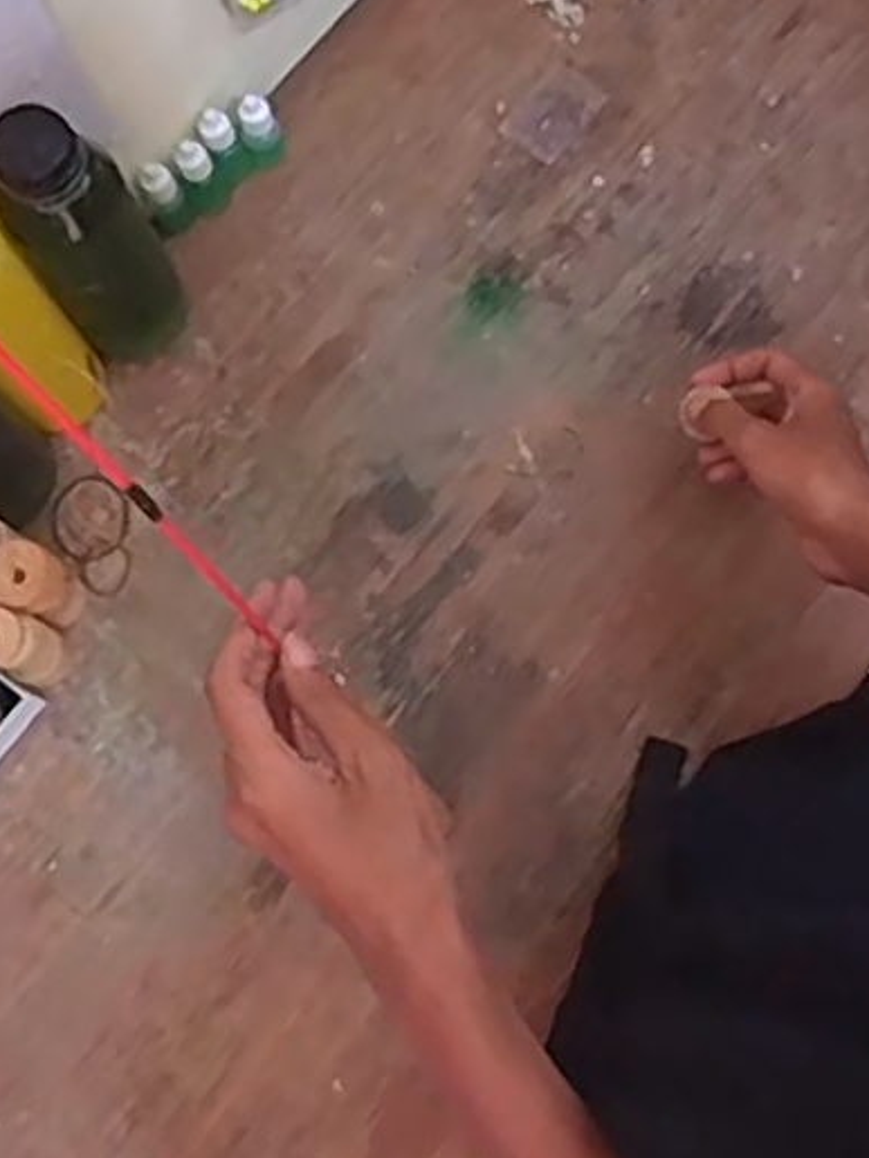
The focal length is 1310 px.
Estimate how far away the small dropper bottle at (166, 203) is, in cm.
77.0
